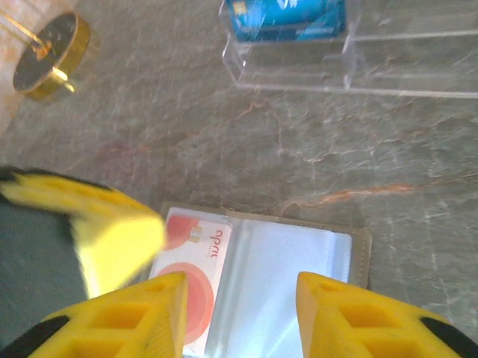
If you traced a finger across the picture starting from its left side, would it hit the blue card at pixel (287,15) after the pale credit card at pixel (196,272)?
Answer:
yes
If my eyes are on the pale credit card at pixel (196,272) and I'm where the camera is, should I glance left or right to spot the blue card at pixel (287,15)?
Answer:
right
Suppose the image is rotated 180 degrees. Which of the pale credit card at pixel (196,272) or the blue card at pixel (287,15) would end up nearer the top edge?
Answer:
the pale credit card
